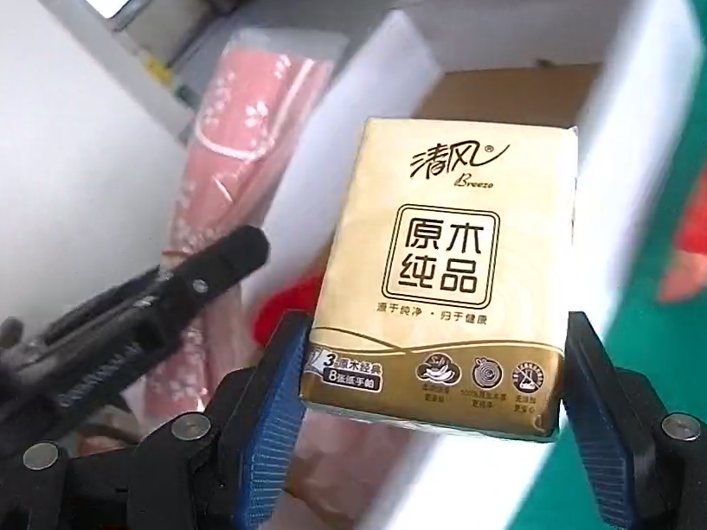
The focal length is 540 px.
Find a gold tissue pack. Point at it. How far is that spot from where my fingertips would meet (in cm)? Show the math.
Where the fingertips would meet: pixel (434, 333), depth ≈ 12.9 cm
Gold tissue pack: pixel (439, 324), depth ≈ 10.1 cm
Ahead = object depth − fingertip depth = 10.1 − 12.9 = -2.8 cm
Right of the fingertips ≈ 0.1 cm
Down from the fingertips ≈ -1.0 cm
Distance = √(ahead² + right² + down²) = √((-2.8)² + 0.1² + (-1.0)²) = 3.0 cm
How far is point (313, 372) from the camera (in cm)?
10.2
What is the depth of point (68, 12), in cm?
235.4
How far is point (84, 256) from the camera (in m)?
1.682
